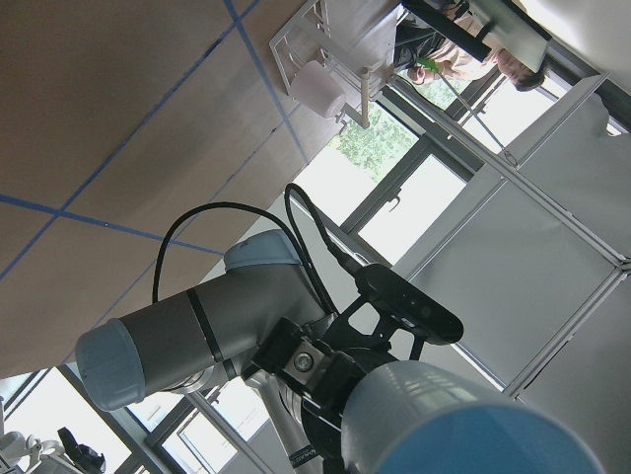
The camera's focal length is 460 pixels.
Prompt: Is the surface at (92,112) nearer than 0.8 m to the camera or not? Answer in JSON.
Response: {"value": true}

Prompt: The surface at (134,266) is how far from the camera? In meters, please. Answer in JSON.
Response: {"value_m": 1.015}

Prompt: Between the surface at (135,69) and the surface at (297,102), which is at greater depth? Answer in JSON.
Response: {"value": "surface at (297,102)"}

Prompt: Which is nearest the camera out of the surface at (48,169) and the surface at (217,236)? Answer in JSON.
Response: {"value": "surface at (48,169)"}

